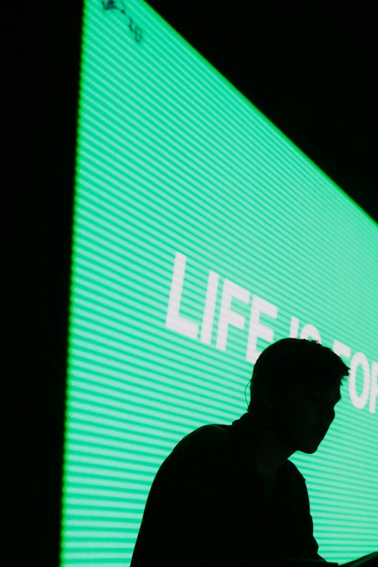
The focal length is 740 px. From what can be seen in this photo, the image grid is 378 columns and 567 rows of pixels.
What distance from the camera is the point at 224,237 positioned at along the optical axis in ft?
9.25

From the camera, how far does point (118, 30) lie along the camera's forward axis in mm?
2541

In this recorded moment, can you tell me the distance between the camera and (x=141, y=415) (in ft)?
7.50

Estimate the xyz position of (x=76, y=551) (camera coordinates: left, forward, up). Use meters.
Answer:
(0.31, 1.95, -0.72)

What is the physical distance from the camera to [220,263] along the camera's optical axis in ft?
9.08

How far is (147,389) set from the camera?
2333mm

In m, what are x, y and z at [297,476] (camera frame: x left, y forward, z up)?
(-0.25, 1.71, -0.46)

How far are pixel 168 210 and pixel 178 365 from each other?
0.52 meters

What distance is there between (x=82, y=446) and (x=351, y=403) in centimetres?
165

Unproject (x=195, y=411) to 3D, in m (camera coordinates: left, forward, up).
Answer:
(-0.02, 2.51, -0.43)

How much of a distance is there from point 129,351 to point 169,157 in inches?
28.4

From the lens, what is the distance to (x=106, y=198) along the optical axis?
92.0 inches

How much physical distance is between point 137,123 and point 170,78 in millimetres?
299

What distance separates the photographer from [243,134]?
10.1 ft

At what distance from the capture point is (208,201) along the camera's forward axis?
2.78 metres

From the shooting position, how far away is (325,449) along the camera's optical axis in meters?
3.10

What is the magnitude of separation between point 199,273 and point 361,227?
5.19 feet

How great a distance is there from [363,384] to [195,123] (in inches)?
59.4
